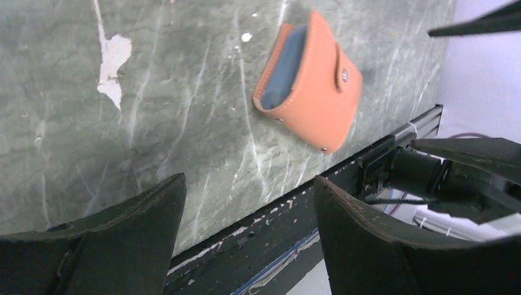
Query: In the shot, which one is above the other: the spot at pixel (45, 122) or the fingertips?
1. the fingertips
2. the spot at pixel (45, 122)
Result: 2
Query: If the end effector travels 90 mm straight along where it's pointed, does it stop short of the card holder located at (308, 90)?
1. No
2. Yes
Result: 1
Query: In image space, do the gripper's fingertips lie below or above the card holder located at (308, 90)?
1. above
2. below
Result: 2
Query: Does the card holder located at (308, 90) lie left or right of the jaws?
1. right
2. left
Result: 1
